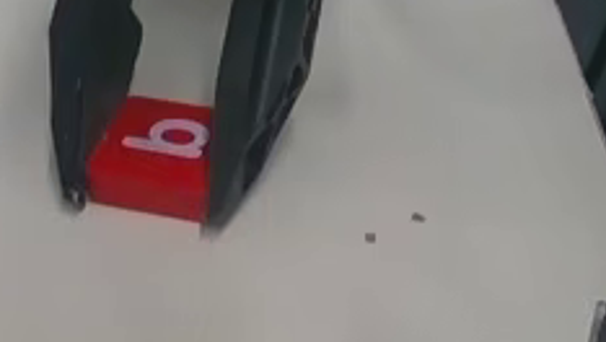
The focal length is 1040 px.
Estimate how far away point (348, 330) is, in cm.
20.7
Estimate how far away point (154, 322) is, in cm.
21.1
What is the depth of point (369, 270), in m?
0.220
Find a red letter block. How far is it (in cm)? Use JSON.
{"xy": [148, 167], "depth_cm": 23.8}
